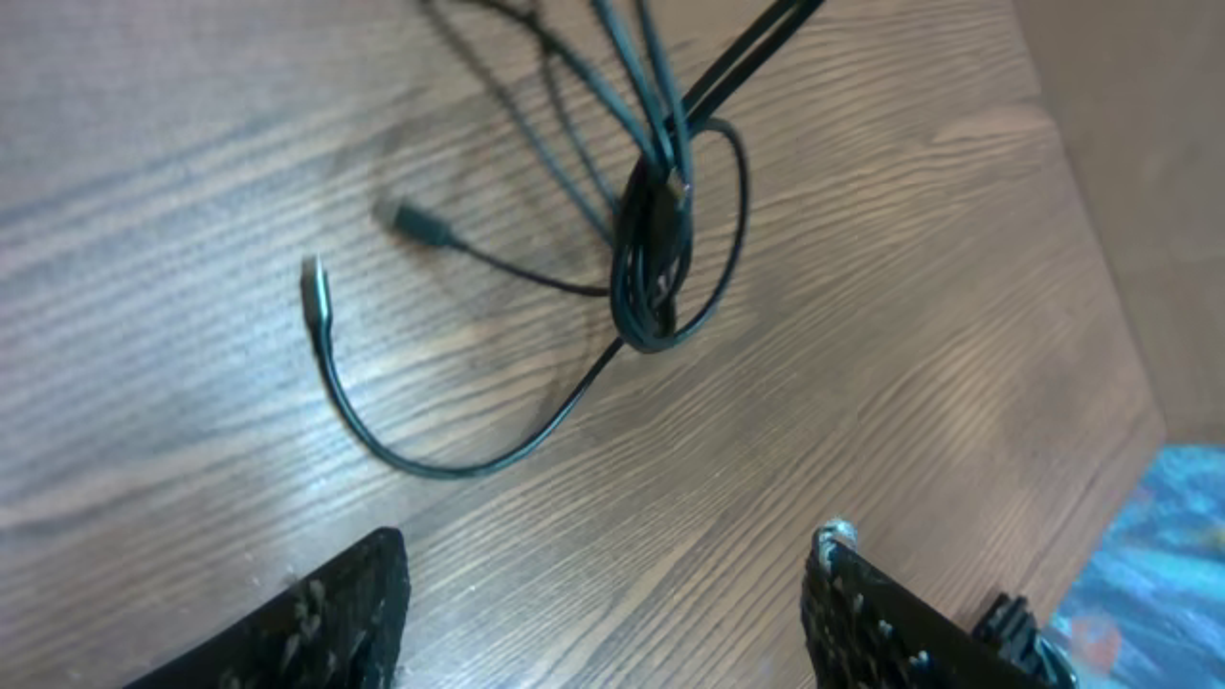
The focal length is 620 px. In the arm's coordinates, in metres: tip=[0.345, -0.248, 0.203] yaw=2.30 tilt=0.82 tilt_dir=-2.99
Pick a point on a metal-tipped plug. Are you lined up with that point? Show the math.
Metal-tipped plug: at (316, 295)
Spot straight below the gripper: (366, 503)
Gap right in the picture: about -0.029 m
Gap up in the picture: about 0.090 m
Picture right, in the arm's axes = (cos(yaw), sin(yaw)) = (cos(2.30), sin(2.30)) = (-0.666, 0.746)
Picture up, in the arm's axes = (-sin(yaw), cos(yaw)) = (-0.746, -0.666)
Move = gap right * picture right + gap up * picture up = -0.029 * (-0.666, 0.746) + 0.090 * (-0.746, -0.666) = (-0.048, -0.082) m
Goal = tip + move = (0.345, -0.248) + (-0.048, -0.082) = (0.297, -0.330) m
Length of the move = sqrt((-0.048)^2 + (-0.082)^2) = 0.095 m
Lined up (within 0.02 m)? 0.095 >= 0.02, so no
